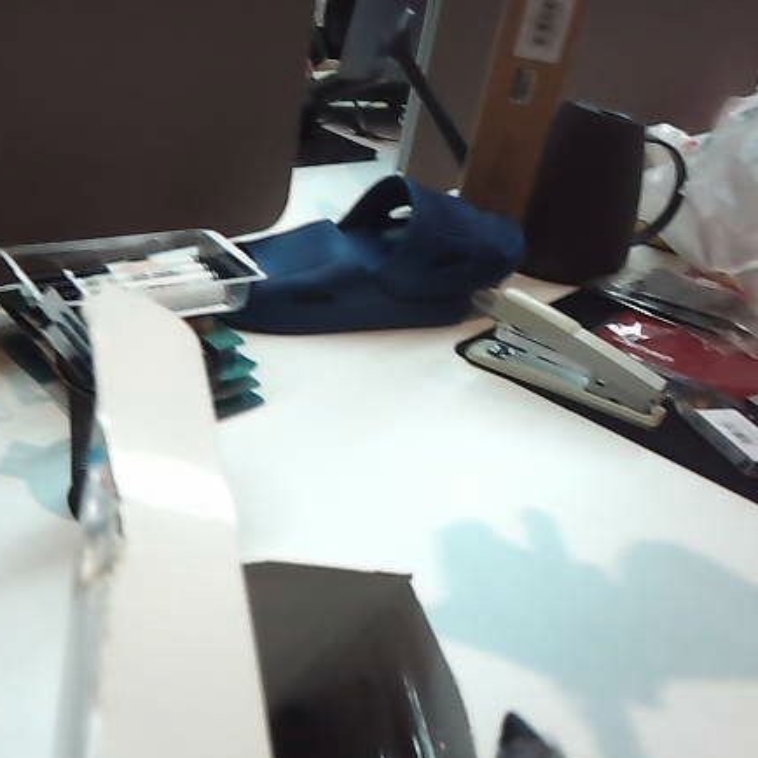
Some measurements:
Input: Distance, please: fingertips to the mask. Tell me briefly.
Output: About 0.116m straight-line.
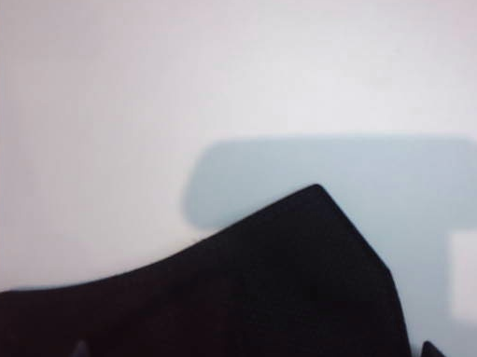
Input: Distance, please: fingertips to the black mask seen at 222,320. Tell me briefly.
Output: About 0.011m straight-line.
